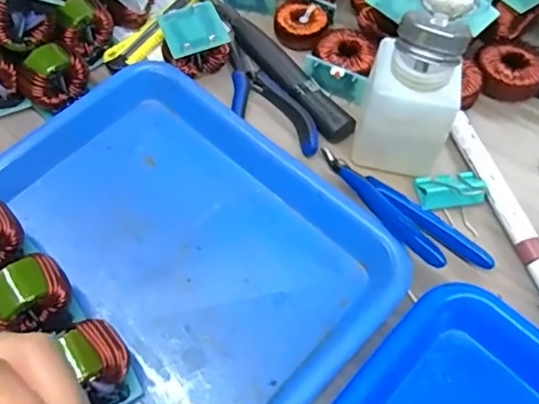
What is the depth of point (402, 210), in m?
0.362
